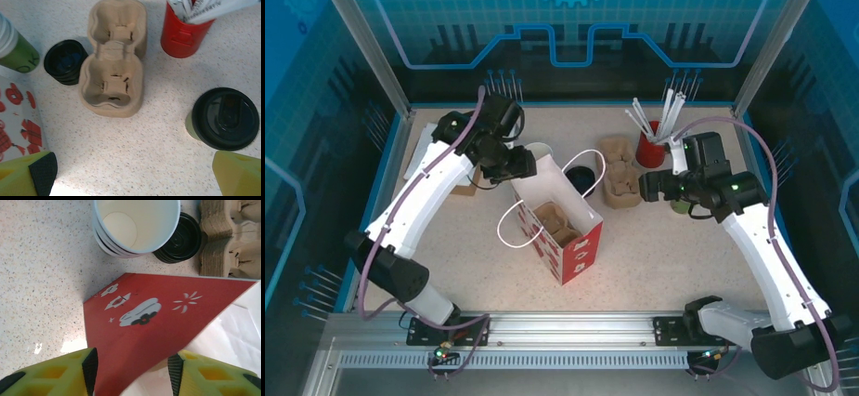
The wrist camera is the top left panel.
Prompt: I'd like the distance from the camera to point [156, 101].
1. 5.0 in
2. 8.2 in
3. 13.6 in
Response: 3

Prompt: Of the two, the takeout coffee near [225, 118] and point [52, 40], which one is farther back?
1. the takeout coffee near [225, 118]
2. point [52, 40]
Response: 2

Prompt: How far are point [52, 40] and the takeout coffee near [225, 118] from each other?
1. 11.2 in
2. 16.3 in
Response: 2

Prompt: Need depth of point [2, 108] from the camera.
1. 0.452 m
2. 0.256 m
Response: 2

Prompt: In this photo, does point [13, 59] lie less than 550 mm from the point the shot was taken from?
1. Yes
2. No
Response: 1

